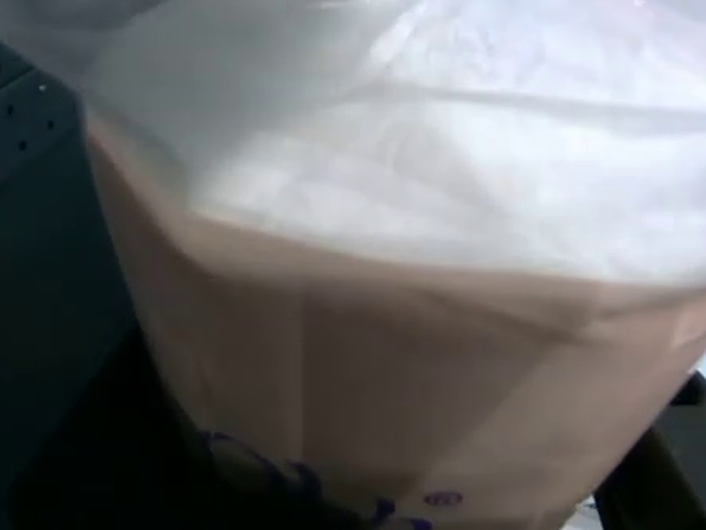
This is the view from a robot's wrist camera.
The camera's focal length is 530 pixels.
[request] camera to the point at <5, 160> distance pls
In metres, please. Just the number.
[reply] 0.299
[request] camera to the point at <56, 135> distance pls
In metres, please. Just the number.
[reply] 0.330
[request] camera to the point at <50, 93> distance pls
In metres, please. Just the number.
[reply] 0.316
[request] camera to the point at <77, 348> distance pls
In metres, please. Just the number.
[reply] 0.263
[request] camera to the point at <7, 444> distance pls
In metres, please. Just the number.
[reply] 0.226
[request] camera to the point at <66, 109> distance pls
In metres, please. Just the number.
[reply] 0.332
